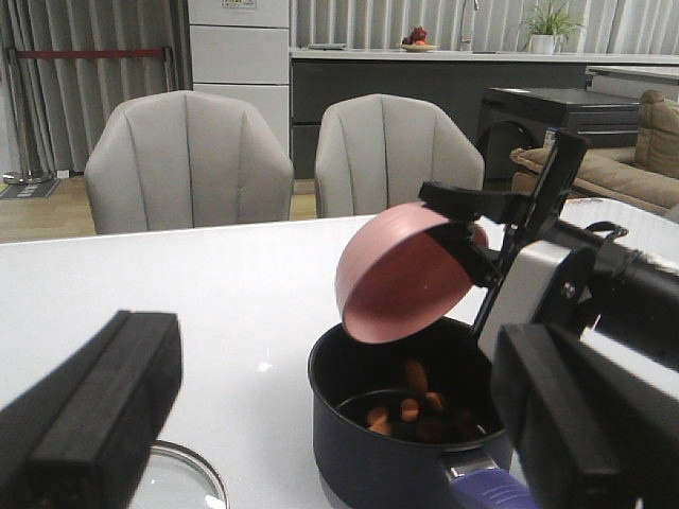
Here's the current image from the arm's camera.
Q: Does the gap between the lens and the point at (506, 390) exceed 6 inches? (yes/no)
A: no
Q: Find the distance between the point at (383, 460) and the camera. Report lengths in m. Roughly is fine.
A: 0.35 meters
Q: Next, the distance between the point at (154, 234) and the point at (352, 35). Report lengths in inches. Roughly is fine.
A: 116 inches
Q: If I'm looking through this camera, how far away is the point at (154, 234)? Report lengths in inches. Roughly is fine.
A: 34 inches
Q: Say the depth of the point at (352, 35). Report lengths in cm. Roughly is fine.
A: 348 centimeters
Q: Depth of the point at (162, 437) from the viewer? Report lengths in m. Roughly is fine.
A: 0.45 meters
